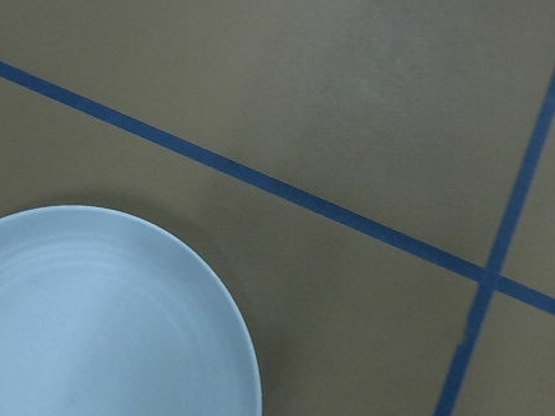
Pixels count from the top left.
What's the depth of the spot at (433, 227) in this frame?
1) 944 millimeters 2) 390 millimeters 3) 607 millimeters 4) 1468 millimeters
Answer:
2) 390 millimeters
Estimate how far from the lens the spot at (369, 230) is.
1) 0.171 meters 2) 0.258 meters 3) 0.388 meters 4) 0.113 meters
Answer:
3) 0.388 meters
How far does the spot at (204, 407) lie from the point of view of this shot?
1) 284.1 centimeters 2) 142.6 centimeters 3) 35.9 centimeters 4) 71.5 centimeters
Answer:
3) 35.9 centimeters
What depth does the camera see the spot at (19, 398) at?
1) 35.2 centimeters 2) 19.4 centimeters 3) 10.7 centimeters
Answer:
1) 35.2 centimeters
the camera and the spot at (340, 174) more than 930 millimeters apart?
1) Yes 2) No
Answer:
2) No
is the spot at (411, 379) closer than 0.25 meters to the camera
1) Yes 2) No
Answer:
2) No
